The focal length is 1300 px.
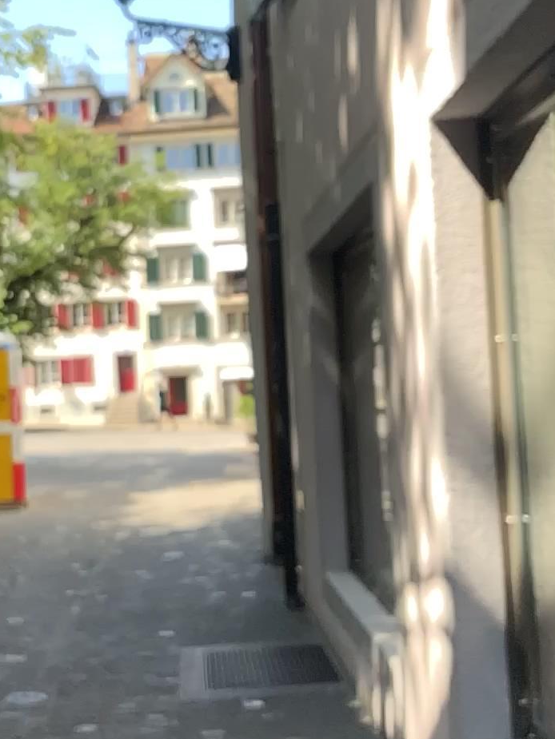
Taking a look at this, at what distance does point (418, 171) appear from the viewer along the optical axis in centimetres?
364

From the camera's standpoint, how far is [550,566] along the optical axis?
3297 millimetres

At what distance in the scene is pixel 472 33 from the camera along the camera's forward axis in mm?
2845

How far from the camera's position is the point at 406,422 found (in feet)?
12.8
